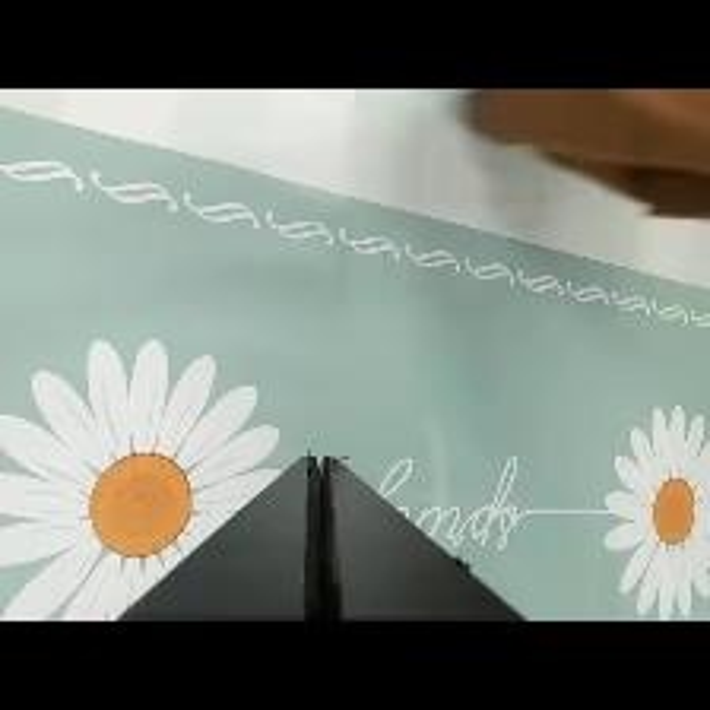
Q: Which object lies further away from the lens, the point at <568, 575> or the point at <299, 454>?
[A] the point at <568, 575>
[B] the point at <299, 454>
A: [A]
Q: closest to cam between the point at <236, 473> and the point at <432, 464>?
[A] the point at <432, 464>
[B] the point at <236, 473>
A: [B]
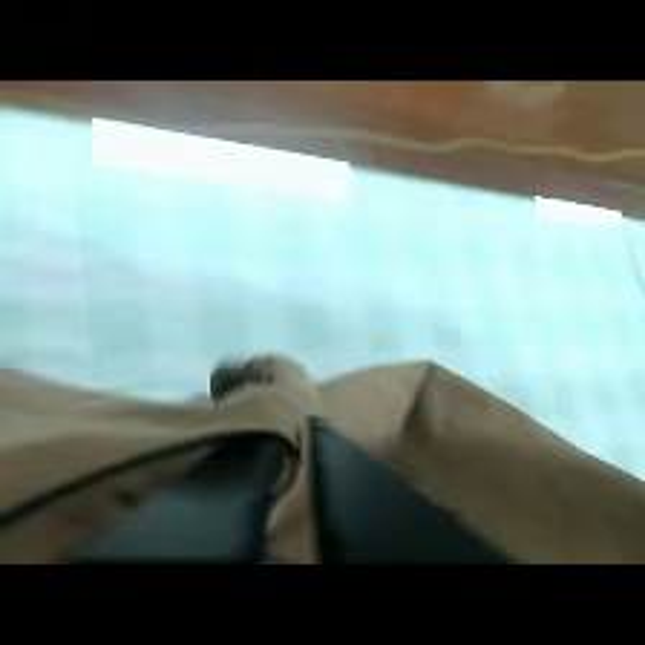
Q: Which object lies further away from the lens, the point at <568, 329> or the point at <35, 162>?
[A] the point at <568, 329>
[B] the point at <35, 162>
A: [A]
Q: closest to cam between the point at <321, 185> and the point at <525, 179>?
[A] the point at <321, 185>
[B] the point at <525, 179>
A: [A]
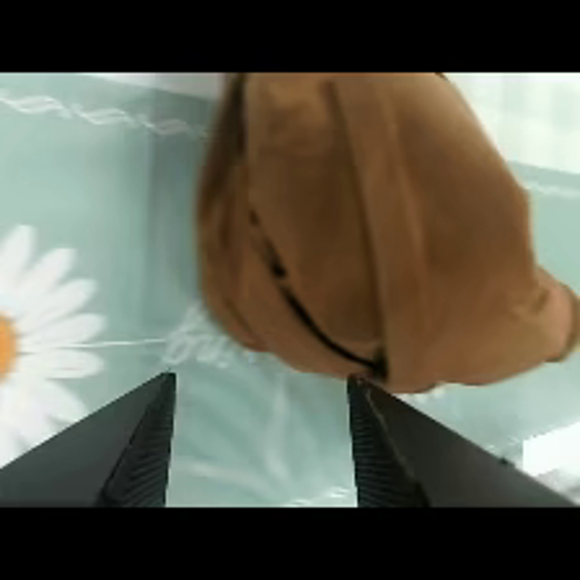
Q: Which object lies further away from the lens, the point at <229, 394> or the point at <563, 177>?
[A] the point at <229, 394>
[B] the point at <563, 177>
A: [B]
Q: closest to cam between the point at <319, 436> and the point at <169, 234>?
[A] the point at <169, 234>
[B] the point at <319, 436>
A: [A]
